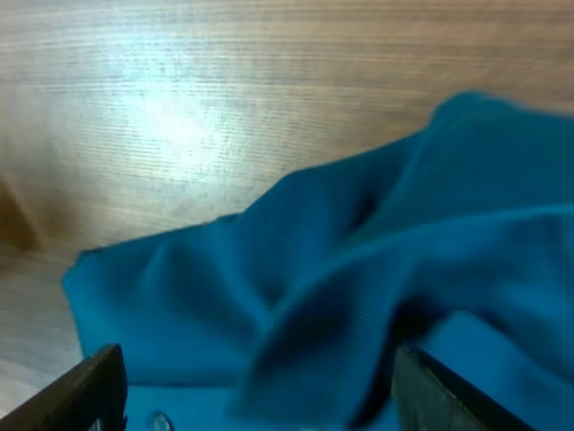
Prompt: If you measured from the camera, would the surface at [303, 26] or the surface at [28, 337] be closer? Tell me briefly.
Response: Pretty sure it's the surface at [303, 26].

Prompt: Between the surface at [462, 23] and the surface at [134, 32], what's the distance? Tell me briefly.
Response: I'd say 16.4 cm.

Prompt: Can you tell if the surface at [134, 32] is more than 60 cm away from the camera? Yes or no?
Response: No

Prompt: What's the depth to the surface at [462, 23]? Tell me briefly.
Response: I'd estimate 18.1 cm.

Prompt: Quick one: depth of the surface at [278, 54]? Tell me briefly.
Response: About 20.7 cm from the camera.

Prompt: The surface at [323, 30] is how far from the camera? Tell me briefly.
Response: Looks like 19.9 cm.

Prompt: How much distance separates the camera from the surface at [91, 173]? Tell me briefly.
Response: That's 24.9 cm.

